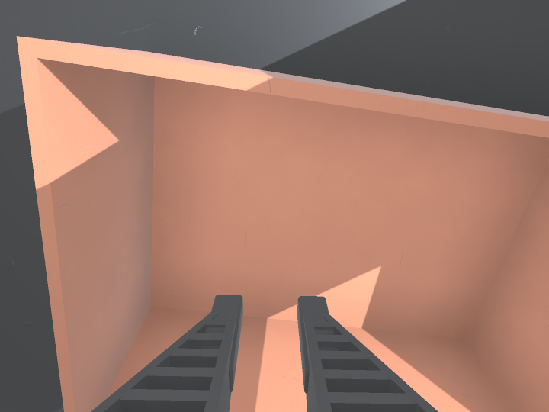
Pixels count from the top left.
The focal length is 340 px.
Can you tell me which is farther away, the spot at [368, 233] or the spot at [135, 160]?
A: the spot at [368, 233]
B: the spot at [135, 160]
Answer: A
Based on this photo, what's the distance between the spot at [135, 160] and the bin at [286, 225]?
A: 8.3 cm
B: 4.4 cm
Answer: A
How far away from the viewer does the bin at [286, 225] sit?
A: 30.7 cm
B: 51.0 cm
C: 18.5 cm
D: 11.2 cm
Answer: C
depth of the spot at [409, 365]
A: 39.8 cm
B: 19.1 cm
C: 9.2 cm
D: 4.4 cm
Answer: B
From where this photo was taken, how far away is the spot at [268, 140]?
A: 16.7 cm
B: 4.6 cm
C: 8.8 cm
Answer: A
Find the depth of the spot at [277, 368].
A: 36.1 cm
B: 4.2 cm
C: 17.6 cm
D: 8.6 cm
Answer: C
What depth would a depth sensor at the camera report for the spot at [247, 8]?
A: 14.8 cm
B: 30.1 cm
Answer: A
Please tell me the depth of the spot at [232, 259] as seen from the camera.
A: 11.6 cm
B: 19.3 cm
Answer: B
